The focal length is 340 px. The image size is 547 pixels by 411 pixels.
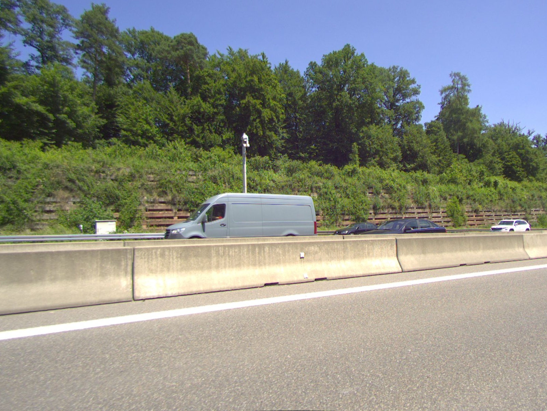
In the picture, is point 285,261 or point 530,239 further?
point 530,239

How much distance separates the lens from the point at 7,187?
78.7ft

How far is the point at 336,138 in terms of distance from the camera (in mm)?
60754

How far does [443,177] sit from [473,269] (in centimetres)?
4281

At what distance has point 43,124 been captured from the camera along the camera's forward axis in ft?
139

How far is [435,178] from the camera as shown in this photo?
46100 mm

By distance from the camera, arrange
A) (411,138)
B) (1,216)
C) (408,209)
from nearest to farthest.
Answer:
(1,216) < (408,209) < (411,138)

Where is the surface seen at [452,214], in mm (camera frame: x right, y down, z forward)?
(24176, 1169, 43881)

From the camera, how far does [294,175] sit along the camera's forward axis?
114 ft

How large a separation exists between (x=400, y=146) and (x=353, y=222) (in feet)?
138

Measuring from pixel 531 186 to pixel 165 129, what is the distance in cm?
6095

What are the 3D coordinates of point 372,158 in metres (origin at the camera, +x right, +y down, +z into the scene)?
(17.54, -7.93, 58.48)

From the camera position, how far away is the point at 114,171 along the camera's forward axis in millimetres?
27242

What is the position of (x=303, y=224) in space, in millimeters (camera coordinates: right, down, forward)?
(1420, 859, 15933)

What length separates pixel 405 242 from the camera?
848 cm

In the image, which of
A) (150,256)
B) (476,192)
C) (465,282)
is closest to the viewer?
(150,256)

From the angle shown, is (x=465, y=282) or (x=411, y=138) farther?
(x=411, y=138)

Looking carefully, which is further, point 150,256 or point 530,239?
point 530,239

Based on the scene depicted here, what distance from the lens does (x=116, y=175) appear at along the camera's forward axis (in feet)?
89.2

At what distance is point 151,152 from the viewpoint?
2962 centimetres

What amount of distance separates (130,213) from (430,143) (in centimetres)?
6176

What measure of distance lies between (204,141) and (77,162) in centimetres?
2249

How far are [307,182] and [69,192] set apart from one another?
2063cm
